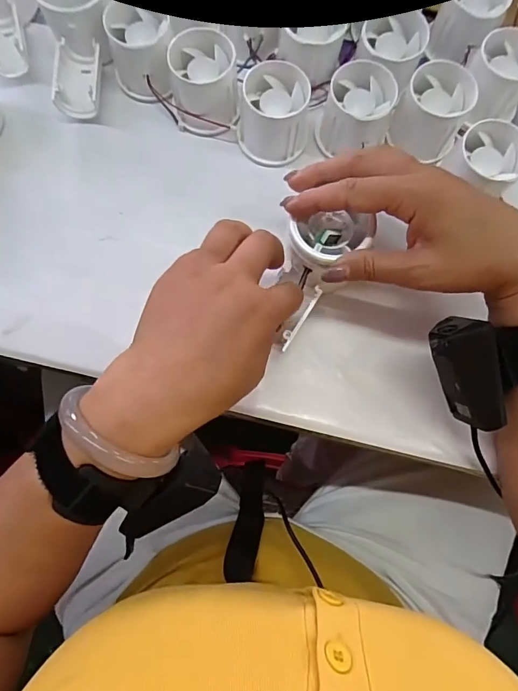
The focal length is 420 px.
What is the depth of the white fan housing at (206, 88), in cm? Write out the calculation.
Endpoints: (198, 27), (208, 136)
True span ≈ 8.8 cm
Apparent span = √((208 − 198)² + (136 − 27)²) = 109 px
Depth = focal length × true span / apparent span = 420 × 8.8 / 109 = 33.9 cm
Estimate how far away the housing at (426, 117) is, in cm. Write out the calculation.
Endpoints: (458, 63), (407, 153)
True span ≈ 8.2 cm
Apparent span = √((458 − 407)² + (153 − 63)²) = 103 px
Depth = focal length × true span / apparent span = 420 × 8.2 / 103 = 33.4 cm
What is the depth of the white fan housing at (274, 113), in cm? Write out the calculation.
Endpoints: (278, 60), (270, 166)
True span ≈ 8.4 cm
Apparent span = √((278 − 270)² + (166 − 60)²) = 106 px
Depth = focal length × true span / apparent span = 420 × 8.4 / 106 = 33.3 cm
